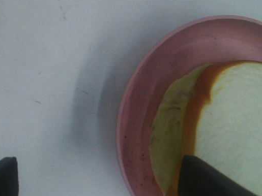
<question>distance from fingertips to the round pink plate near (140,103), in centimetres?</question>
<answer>roughly 13.8 cm</answer>
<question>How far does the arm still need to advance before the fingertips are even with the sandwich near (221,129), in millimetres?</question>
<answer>roughly 89 mm</answer>
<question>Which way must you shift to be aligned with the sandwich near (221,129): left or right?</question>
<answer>right</answer>
